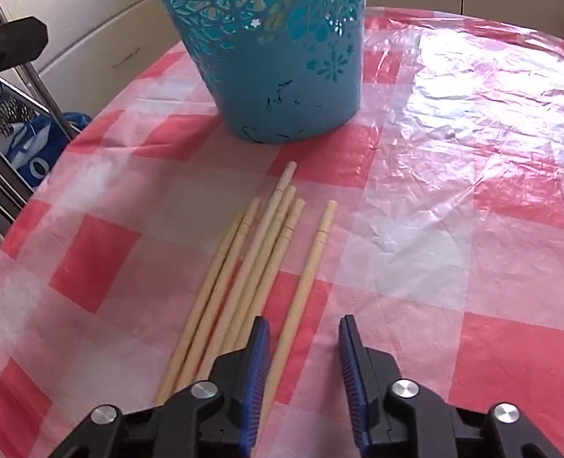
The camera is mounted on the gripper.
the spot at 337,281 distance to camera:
5.5 inches
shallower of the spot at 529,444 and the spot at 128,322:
The spot at 529,444
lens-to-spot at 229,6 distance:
5.0 inches
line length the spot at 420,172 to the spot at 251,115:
4.0 inches
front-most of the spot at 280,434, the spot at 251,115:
The spot at 280,434
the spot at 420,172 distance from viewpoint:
6.5 inches
